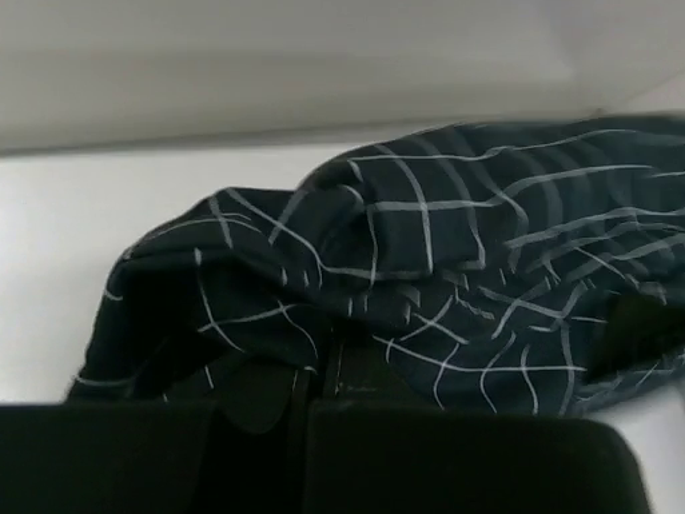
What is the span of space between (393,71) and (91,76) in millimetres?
227

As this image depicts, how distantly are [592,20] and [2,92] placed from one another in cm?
44.1

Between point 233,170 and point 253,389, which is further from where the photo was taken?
point 233,170

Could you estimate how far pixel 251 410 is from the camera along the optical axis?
75 mm

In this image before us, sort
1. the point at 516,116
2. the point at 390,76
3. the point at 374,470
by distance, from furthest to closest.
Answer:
1. the point at 516,116
2. the point at 390,76
3. the point at 374,470

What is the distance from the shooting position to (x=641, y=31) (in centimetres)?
48.3

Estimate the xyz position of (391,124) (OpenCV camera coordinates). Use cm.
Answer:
(5.2, -13.7, 54.6)

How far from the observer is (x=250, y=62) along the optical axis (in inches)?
13.80

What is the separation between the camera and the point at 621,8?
0.42 m

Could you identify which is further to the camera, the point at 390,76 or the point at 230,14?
the point at 390,76

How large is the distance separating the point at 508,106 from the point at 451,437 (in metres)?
0.63

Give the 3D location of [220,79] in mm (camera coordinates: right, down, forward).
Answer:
(-84, -123, 364)

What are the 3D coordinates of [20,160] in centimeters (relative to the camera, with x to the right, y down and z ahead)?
(-22.2, -6.6, 36.0)

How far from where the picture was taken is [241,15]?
0.30 m

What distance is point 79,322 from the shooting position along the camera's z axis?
0.35 meters

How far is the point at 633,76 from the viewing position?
623mm

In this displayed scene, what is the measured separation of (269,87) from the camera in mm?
396

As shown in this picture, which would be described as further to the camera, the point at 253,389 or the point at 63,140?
the point at 63,140

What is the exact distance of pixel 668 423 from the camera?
2.168ft

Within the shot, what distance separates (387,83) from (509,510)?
1.479ft

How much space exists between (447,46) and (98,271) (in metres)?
0.31

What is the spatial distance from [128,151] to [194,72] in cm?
9.5

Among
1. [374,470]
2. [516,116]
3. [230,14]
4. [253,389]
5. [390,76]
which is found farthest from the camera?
[516,116]
